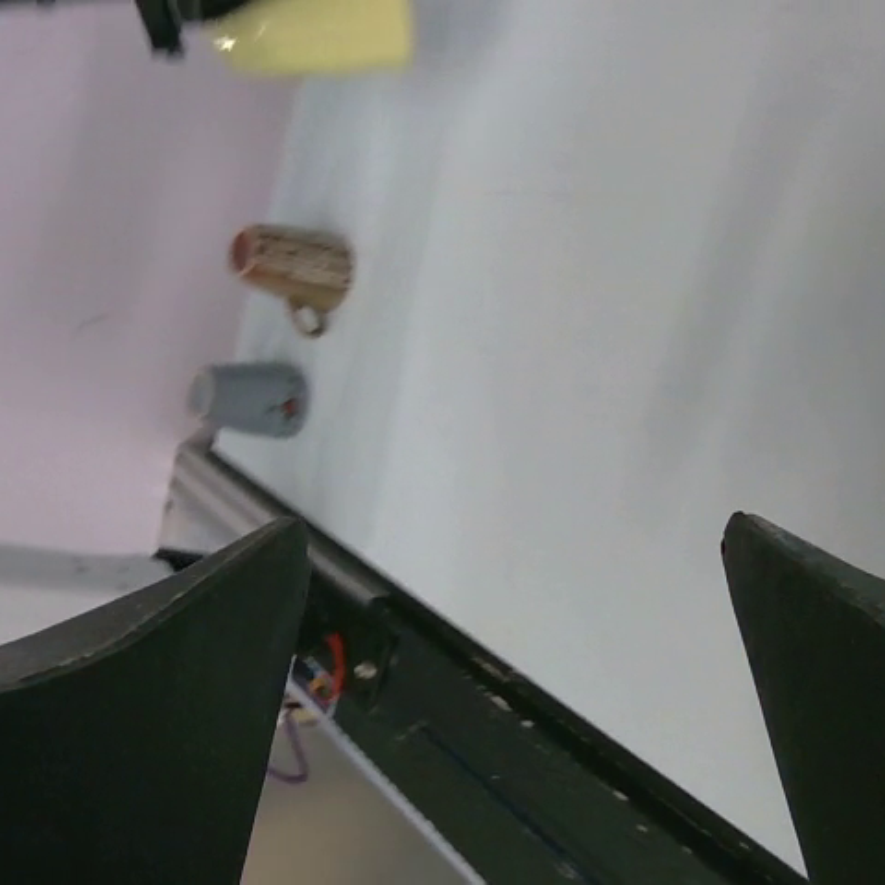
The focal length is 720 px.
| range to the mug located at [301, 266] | 589 mm |
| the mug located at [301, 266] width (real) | 90 mm |
